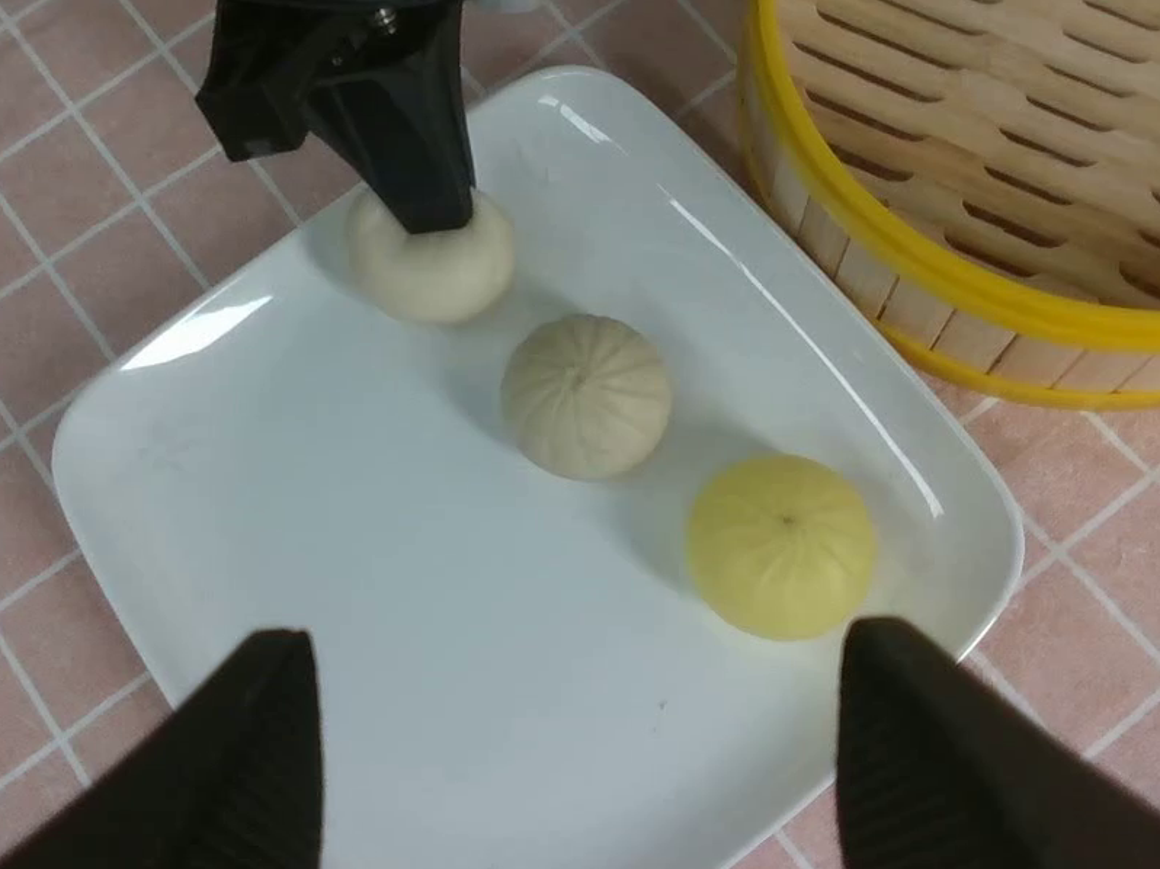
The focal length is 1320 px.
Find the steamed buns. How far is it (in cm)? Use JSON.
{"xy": [587, 394], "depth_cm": 39.4}
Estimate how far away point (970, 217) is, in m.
0.422
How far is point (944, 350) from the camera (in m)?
0.415
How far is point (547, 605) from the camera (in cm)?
41.5
